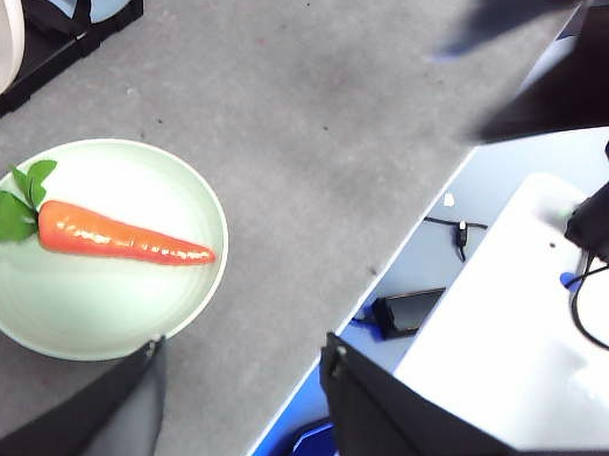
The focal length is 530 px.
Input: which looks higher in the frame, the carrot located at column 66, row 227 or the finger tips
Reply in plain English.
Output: In the frame, the carrot located at column 66, row 227 appears higher than the finger tips.
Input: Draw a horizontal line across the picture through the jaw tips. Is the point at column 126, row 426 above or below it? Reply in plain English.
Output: In the picture, the point at column 126, row 426 is below the jaw tips.
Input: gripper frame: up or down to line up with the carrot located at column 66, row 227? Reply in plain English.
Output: In the end effector's frame, pointing straight at the carrot located at column 66, row 227 requires the gripper to move down.
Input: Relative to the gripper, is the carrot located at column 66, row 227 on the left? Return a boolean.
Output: true
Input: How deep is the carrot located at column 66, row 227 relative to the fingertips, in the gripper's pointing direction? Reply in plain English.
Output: To be level with the carrot located at column 66, row 227, the gripper must still advance 27.7 cm.
